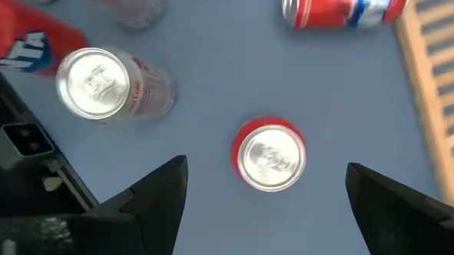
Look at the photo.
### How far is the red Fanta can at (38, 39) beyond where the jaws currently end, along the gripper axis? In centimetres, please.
About 15.0 cm

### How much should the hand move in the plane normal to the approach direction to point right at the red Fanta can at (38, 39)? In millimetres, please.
205 mm to the left / 55 mm up

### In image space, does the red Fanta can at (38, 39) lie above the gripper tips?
Yes

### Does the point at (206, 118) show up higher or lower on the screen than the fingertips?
Higher

